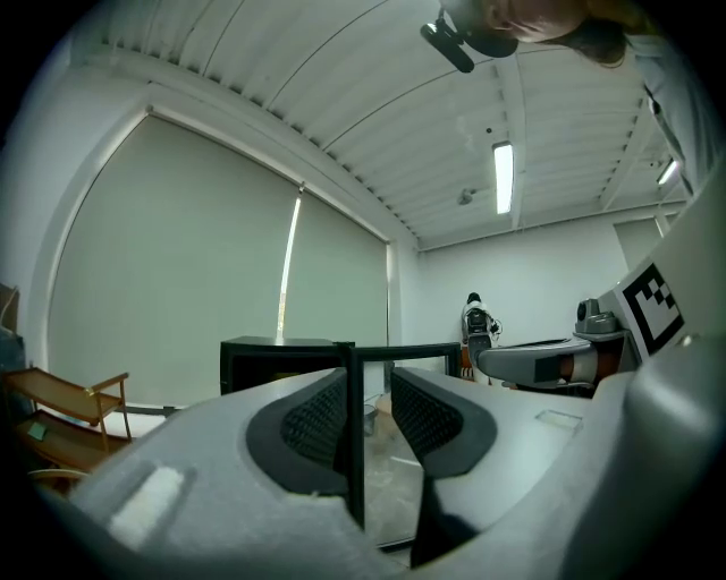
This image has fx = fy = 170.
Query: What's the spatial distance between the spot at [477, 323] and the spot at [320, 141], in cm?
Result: 305.0 cm
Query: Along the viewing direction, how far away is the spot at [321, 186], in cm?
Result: 169.2 cm
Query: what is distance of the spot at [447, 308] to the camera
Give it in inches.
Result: 118.2 in
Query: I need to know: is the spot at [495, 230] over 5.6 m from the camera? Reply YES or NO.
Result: NO
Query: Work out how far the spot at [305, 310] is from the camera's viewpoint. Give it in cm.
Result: 155.3 cm
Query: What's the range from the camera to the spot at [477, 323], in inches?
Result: 87.9 in
